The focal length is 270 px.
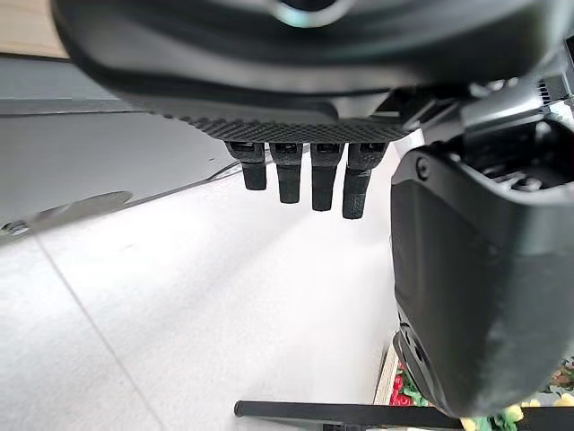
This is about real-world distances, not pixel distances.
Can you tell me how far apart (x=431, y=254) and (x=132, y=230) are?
62.3 centimetres

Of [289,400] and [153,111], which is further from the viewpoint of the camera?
[289,400]

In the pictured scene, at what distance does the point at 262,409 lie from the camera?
59.8cm

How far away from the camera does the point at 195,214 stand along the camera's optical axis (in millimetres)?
695

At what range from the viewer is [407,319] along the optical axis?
0.093 m

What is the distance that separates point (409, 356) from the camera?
10.0 centimetres

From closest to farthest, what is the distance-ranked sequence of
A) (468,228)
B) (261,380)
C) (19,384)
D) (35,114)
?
1. (468,228)
2. (35,114)
3. (19,384)
4. (261,380)

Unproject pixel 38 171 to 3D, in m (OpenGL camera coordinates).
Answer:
(-0.215, 0.043, -0.217)

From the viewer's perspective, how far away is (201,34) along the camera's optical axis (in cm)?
4.4

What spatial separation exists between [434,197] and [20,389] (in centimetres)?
57.4

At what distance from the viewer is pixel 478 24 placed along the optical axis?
43 millimetres

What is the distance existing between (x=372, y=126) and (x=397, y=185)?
1.9 centimetres

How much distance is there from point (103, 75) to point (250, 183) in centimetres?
11.0

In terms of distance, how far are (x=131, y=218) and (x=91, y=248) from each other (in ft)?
0.307

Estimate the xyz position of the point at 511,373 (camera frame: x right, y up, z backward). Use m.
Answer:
(0.051, -0.036, -0.066)

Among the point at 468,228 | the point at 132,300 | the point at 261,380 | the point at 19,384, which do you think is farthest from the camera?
the point at 261,380

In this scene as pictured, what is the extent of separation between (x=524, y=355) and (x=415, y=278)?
0.029 metres

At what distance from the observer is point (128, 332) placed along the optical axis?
19.55 inches

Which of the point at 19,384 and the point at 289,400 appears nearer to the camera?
the point at 19,384

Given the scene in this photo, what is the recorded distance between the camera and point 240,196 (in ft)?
2.820

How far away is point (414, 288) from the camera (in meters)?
0.082

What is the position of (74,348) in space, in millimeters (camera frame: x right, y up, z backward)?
(-365, -198, -429)

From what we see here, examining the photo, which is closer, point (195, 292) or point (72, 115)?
point (72, 115)
